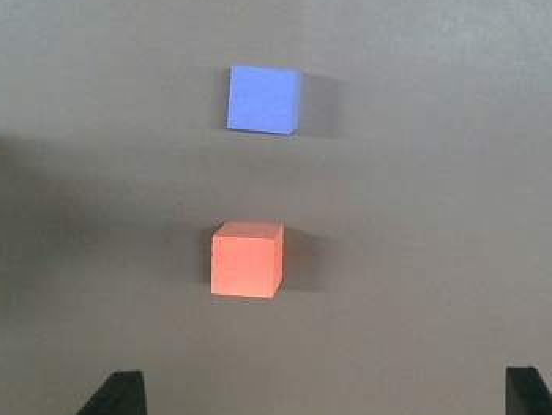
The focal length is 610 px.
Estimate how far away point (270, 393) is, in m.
0.683
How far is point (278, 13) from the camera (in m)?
0.625
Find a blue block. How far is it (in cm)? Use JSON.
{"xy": [262, 92], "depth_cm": 57.1}
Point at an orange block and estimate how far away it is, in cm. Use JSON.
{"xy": [245, 248], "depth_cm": 59.7}
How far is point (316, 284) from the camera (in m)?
0.664
